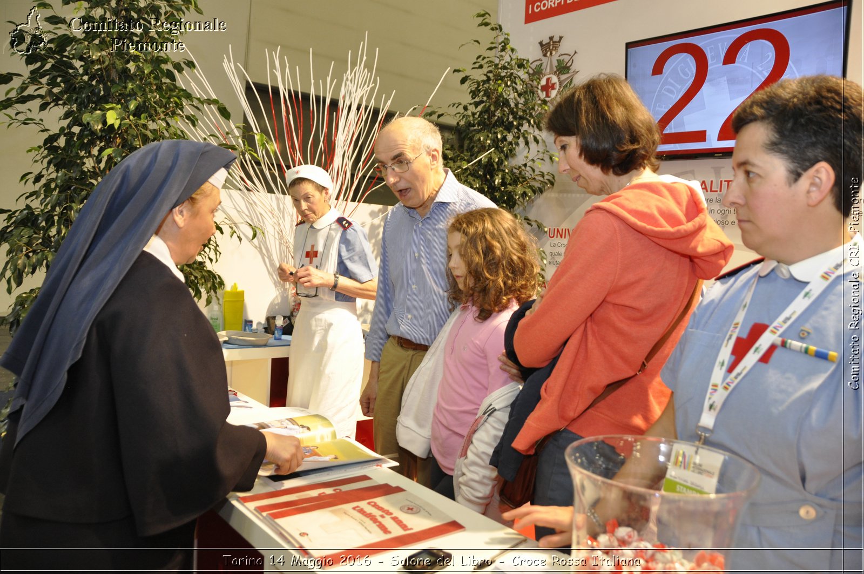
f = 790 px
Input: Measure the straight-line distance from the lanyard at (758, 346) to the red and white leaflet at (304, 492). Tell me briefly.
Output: Around 0.69 metres, point to point.
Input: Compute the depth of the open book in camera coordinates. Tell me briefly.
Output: I'd estimate 1.44 metres.
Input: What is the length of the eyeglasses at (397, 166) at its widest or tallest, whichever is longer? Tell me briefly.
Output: Around 0.13 metres, longest side.
